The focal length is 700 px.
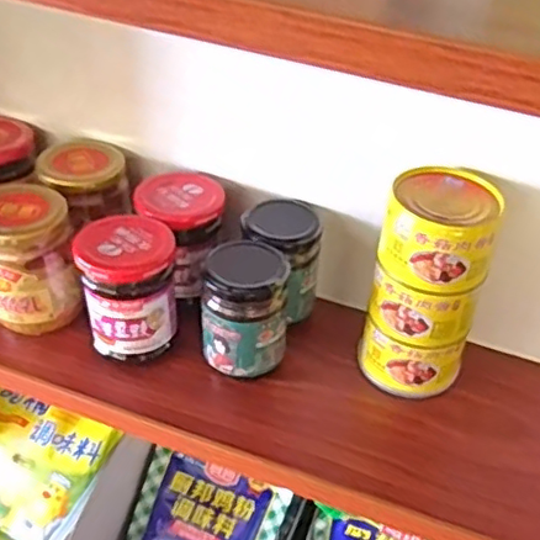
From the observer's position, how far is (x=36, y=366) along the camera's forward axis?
1.725 ft

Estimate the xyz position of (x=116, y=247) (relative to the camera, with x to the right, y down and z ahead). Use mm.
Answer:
(-100, -13, 471)

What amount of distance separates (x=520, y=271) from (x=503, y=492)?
156 millimetres

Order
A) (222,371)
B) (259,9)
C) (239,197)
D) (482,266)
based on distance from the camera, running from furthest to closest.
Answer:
(239,197) → (222,371) → (482,266) → (259,9)

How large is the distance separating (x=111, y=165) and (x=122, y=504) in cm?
30.4

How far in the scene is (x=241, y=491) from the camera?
0.62 m

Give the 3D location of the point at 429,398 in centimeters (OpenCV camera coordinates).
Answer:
(11.4, 9.2, 48.5)

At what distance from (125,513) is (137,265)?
0.29 m

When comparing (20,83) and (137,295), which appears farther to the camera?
(20,83)

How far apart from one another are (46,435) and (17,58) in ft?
1.08

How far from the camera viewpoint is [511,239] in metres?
0.48

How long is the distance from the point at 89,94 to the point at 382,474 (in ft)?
1.20

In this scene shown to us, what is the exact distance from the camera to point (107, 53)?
552 millimetres

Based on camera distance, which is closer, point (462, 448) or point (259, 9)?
point (259, 9)

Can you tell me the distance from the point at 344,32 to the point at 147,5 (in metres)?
0.08

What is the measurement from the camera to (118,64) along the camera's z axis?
0.56 metres

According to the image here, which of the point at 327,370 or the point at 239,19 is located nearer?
the point at 239,19

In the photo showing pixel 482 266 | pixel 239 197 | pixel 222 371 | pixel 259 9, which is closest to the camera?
pixel 259 9

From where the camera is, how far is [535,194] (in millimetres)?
457

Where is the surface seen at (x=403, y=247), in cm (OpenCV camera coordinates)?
(8.2, -1.3, 42.4)

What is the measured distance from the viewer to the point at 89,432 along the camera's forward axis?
65.2 cm

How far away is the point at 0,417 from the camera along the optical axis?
67.4 cm

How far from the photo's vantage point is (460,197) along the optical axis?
17.13 inches
